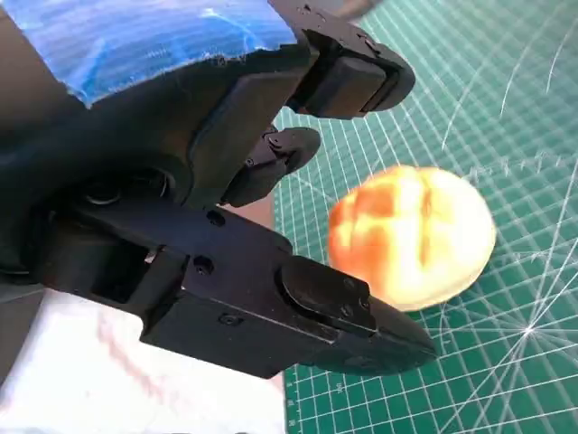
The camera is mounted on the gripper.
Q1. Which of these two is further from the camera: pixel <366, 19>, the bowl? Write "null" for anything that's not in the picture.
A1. null

